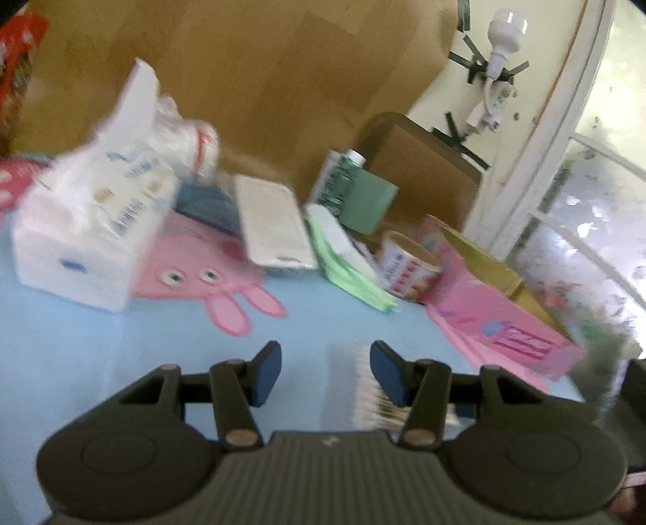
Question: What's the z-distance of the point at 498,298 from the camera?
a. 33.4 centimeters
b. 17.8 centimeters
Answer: a. 33.4 centimeters

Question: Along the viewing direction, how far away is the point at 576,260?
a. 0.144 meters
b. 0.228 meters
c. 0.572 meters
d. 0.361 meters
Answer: c. 0.572 meters

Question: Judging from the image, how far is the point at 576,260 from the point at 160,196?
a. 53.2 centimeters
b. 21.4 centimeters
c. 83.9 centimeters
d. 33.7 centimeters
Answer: c. 83.9 centimeters

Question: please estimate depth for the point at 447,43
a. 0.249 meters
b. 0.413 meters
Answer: b. 0.413 meters

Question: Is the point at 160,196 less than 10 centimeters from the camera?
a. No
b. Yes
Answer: a. No

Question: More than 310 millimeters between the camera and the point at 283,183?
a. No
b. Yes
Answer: b. Yes

